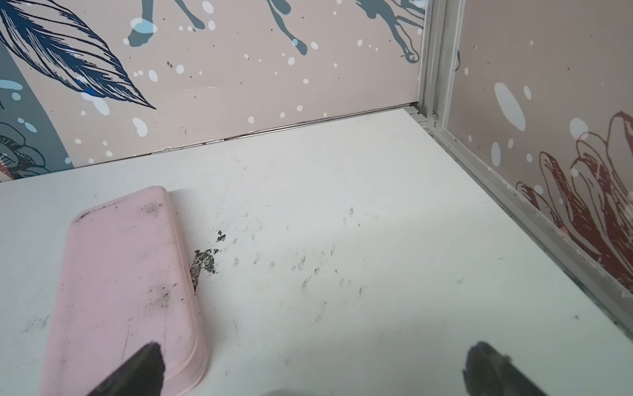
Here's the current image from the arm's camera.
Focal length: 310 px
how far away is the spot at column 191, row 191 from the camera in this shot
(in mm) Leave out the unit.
362
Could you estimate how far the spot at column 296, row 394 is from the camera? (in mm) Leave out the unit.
194
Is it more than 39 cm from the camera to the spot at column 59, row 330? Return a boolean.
False
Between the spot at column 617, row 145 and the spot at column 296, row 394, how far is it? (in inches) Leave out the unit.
12.0
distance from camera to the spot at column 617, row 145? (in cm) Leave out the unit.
24.8
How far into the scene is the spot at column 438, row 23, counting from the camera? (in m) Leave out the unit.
0.424
